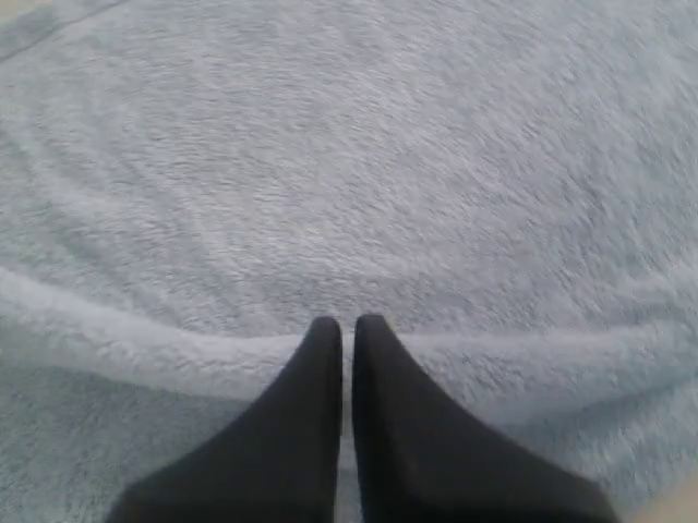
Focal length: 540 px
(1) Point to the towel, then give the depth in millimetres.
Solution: (x=349, y=165), 248 millimetres
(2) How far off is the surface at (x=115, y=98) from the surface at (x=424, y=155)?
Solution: 148 millimetres
